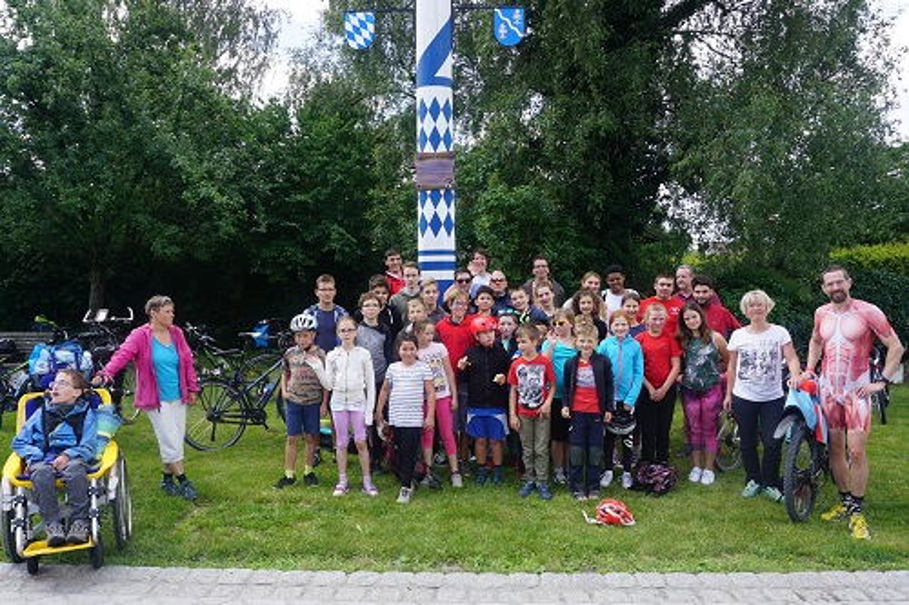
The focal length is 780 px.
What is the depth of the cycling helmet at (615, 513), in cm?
559.4
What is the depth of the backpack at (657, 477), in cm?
639.1
